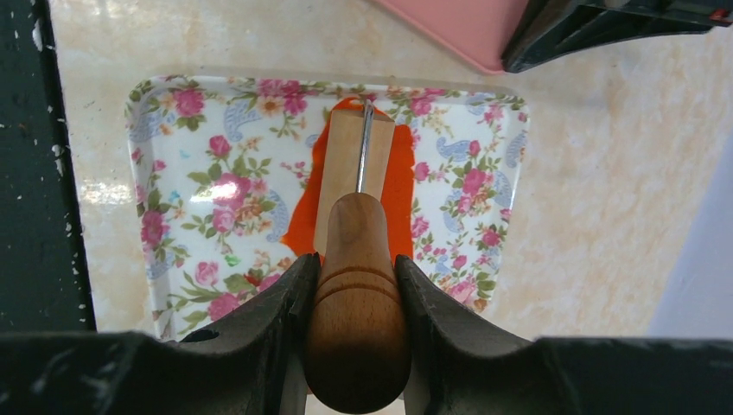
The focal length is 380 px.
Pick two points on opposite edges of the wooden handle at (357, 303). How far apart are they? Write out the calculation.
Physical size ≈ 2.4 cm
Edges: (315, 303), (400, 303)
Apparent size = 400 − 315 = 85 px
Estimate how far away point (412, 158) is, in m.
0.297
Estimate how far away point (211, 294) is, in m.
0.270
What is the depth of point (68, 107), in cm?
20.2
